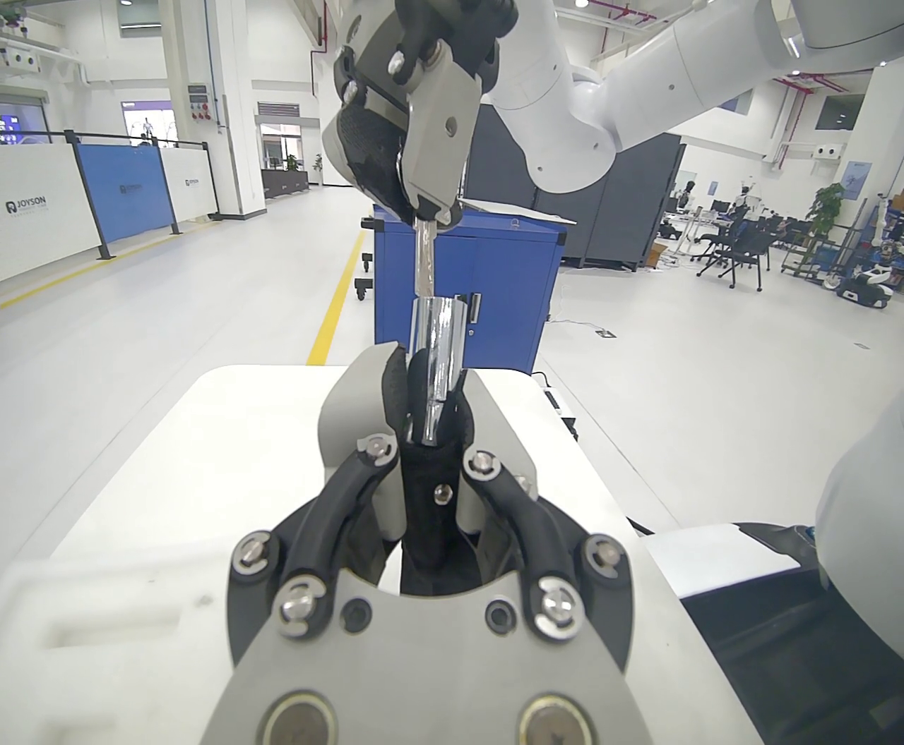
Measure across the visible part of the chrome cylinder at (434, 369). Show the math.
Physical size ≈ 4.9 cm
Opposite edges: (427, 444), (441, 297)
Apparent size = √((441 - 427)² + (444 - 297)²) = 148 px
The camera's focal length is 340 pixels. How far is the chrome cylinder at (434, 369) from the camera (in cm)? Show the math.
Depth = focal length · physical size / apparent size = 340 · 4.9 / 148 = 11.3 cm
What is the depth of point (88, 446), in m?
1.184
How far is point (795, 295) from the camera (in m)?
4.017
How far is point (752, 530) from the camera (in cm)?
66.9
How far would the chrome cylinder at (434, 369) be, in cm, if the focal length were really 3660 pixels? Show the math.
Depth = focal length · physical size / apparent size = 3660 · 4.9 / 148 = 121.2 cm
